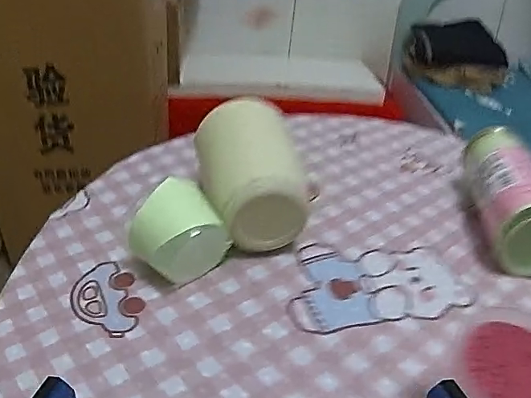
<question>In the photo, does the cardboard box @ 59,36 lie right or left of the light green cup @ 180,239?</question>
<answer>Left</answer>
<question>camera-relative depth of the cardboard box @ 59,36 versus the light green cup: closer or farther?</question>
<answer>Farther</answer>
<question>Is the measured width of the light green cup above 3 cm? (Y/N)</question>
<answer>Y</answer>
